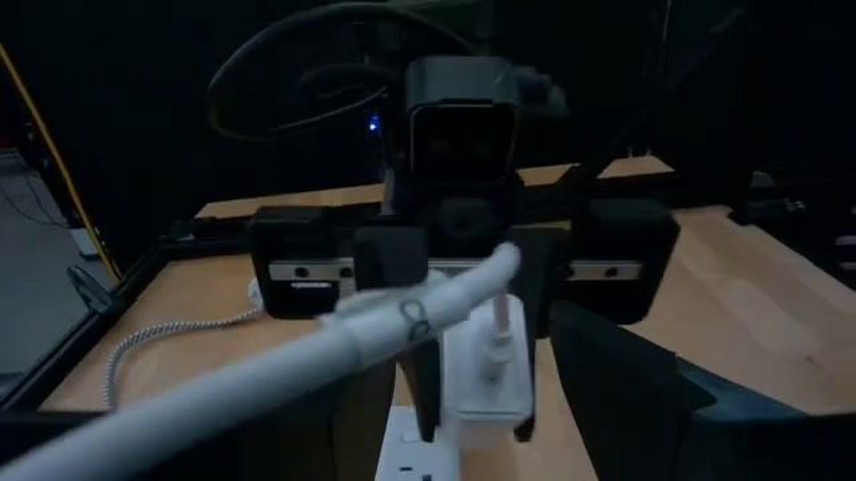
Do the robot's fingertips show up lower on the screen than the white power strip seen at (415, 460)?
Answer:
No.
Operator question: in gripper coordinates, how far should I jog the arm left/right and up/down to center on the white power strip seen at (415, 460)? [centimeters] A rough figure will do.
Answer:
Shift 2 centimeters left and 15 centimeters down.
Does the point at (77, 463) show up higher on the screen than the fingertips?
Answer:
No.
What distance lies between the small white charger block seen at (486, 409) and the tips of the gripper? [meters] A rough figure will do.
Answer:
My estimate: 0.02 meters.
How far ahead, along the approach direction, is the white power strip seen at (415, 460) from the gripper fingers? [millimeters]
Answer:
96 millimeters ahead.
